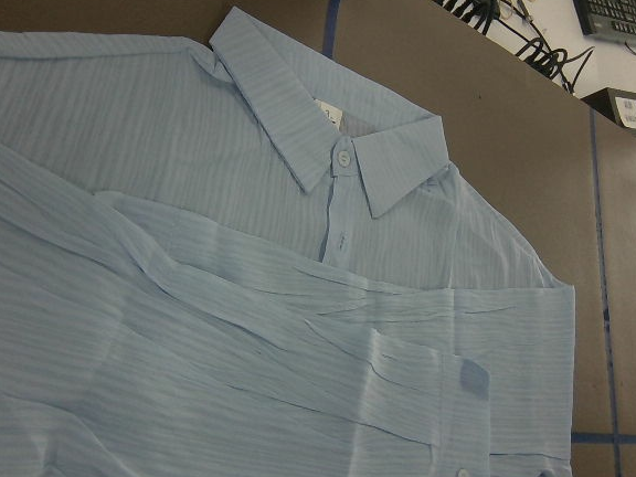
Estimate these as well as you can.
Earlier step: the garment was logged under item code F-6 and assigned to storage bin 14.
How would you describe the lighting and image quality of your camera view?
Dim and slightly grainy, but fairly clear
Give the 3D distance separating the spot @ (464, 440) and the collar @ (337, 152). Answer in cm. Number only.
24.7
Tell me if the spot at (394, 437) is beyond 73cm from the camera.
No
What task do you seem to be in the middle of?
I seem to be folding a long-sleeved shirt.
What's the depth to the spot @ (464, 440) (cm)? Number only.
40.3
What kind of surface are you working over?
A flat brown surface with blue lines
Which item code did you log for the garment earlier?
The garment was logged under item code F-6.
